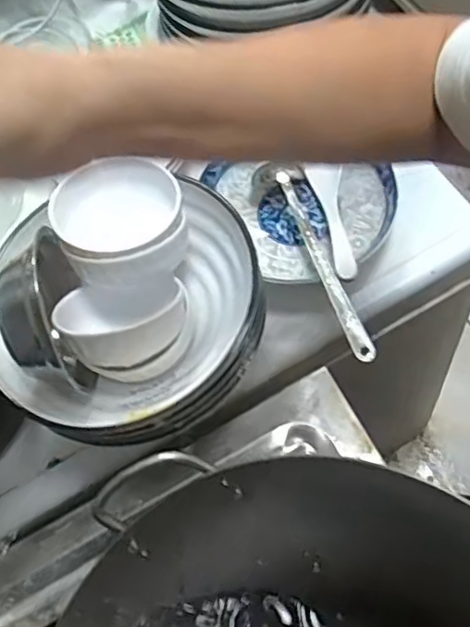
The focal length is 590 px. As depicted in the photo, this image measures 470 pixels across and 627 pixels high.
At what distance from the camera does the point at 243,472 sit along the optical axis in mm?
459

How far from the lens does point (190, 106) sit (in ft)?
0.938

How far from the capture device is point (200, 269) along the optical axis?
563 millimetres

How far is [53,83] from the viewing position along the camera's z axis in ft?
0.815

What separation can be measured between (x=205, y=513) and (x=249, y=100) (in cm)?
32.6

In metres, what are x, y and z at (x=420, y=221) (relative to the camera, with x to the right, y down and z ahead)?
(0.208, -0.102, 0.631)

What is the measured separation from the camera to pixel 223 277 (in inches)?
21.07

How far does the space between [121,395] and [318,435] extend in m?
0.190

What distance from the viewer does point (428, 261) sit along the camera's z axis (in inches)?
24.42

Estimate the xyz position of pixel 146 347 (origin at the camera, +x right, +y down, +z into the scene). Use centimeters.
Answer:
(-6.7, 2.6, 49.0)

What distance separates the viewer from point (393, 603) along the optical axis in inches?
17.87

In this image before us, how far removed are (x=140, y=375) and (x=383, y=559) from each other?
0.245 metres

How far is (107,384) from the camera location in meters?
0.526

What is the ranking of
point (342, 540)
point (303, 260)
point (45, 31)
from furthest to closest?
point (45, 31), point (303, 260), point (342, 540)

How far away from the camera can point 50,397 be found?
0.499 meters

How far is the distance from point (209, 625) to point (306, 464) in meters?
0.197

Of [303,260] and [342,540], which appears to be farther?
[303,260]

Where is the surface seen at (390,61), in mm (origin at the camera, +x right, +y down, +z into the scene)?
(86, -138, 308)

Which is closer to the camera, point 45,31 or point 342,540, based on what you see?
point 342,540

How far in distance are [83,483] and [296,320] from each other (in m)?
0.257

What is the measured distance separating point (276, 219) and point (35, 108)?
0.428 meters

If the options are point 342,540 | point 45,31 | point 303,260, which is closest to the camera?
point 342,540
